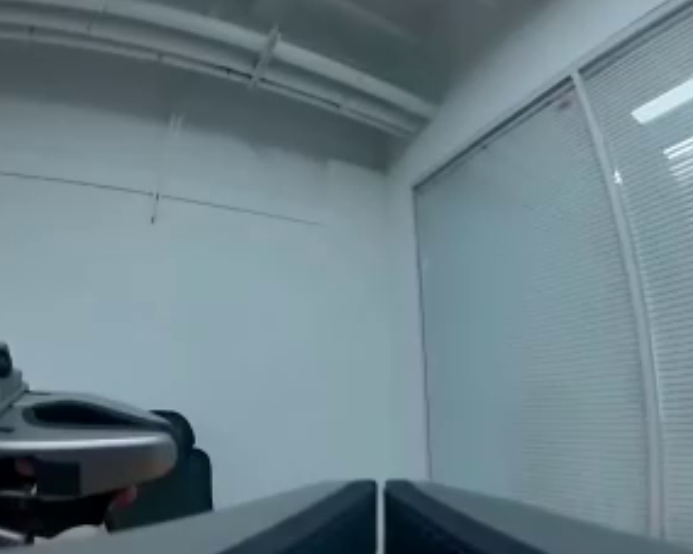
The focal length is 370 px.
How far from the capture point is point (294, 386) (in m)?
1.736

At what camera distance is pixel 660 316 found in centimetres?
86.2

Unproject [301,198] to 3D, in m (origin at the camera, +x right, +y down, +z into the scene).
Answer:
(-0.257, -0.444, 2.077)

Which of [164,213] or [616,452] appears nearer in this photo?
[616,452]

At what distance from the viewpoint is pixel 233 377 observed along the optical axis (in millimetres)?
1636

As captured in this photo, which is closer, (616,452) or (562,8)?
(616,452)

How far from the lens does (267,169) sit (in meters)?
2.042

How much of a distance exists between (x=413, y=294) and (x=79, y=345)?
5.306ft

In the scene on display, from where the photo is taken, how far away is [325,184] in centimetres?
217.9

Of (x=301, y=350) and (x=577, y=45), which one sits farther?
(x=301, y=350)

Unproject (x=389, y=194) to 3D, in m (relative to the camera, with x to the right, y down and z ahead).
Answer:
(0.266, -0.527, 2.297)

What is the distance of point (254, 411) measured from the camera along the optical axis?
1.630 metres

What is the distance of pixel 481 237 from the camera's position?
5.181 feet

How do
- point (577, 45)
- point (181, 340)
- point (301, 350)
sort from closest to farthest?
point (577, 45) → point (181, 340) → point (301, 350)

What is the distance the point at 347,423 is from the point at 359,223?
1143mm

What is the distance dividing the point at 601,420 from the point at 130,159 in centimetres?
230.6

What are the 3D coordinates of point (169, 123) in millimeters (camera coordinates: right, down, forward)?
(-966, -840, 1863)

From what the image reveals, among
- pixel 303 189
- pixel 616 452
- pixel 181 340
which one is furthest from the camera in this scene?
pixel 303 189

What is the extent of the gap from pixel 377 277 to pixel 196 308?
39.46 inches

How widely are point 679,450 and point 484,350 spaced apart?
838 mm

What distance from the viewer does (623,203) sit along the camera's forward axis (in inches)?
39.72

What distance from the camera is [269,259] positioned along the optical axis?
189.0 cm

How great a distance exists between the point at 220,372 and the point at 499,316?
4.107 ft
